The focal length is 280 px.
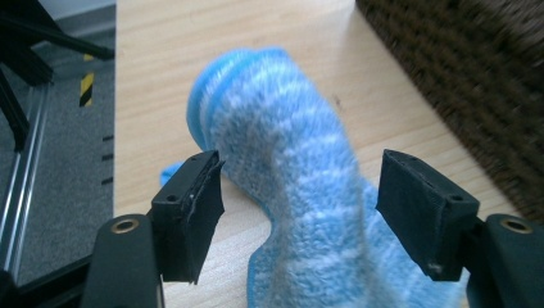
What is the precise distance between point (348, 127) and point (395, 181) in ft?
0.358

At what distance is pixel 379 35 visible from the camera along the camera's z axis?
236 mm

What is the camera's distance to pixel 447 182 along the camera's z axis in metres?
0.076

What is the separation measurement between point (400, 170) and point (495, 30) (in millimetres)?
111

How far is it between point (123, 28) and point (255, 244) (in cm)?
26.0

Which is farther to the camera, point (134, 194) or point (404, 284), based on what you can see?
point (134, 194)

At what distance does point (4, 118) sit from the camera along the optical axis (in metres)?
1.074

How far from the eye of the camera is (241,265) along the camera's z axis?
6.13 inches

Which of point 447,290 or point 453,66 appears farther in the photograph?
point 453,66

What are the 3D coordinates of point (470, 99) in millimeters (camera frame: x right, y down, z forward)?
(118, -33, 164)

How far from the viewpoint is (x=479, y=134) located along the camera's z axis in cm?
16.6

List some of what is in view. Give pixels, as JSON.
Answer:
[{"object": "blue sock", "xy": [302, 212]}]

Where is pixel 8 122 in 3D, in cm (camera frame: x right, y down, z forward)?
(-96.2, -11.6, 100.8)

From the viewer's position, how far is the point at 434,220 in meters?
0.072

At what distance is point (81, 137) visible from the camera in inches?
40.19

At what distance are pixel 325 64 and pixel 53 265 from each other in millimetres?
970

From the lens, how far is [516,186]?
0.153 metres

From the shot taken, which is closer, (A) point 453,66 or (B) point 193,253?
(B) point 193,253
